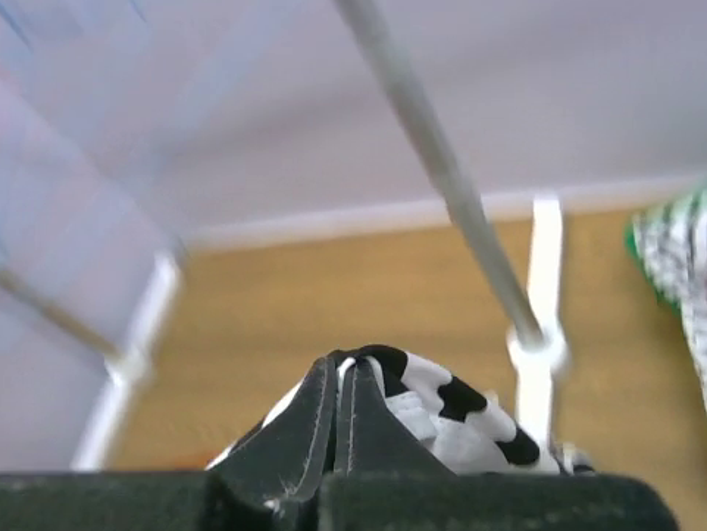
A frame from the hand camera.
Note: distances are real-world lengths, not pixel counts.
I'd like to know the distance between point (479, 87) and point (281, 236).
15.8 in.
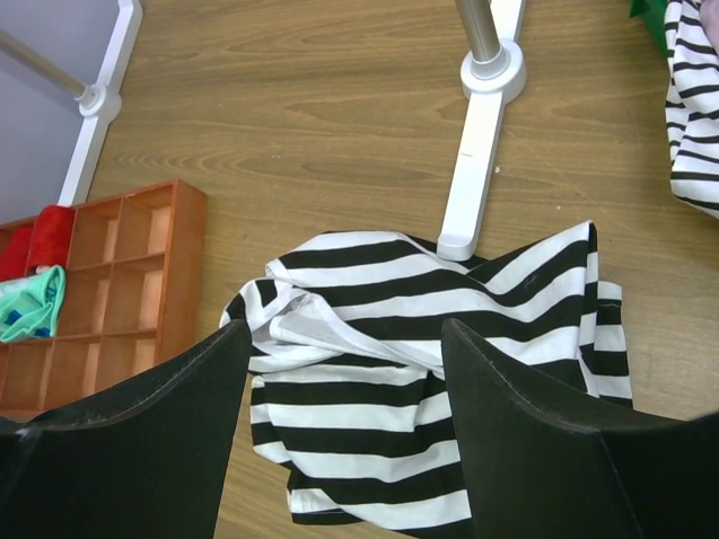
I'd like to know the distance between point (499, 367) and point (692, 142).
11.4 in.
